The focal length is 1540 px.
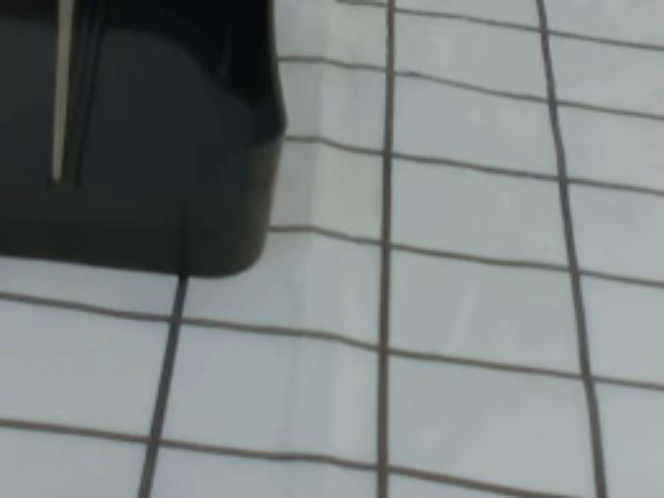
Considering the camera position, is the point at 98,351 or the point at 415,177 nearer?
the point at 98,351

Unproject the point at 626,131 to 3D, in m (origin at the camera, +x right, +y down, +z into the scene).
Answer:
(0.084, -0.033, 0.444)

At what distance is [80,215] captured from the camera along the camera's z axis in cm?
35.7

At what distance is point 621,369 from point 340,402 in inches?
2.79

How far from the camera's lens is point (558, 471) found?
33.5cm

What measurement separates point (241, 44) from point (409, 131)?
0.054m

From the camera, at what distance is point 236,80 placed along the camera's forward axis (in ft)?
1.414

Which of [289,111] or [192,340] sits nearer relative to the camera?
[192,340]

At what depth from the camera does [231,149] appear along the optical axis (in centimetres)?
40.8

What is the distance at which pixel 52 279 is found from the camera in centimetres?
35.9

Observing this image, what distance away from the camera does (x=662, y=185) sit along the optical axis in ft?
1.400

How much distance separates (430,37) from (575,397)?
153mm

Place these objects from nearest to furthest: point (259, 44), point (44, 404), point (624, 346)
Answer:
point (44, 404) → point (624, 346) → point (259, 44)

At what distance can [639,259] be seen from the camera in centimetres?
39.8

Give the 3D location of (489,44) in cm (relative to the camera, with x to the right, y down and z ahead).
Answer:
(4.7, -6.1, 47.0)

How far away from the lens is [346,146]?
41.8cm

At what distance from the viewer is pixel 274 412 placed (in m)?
0.336

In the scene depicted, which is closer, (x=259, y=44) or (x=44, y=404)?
(x=44, y=404)

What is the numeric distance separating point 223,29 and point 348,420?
6.03 inches

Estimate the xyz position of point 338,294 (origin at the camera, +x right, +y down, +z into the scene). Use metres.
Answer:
(0.002, 0.011, 0.370)

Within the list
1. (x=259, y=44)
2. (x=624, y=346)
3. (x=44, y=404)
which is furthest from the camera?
(x=259, y=44)

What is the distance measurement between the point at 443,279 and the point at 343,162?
0.166 feet
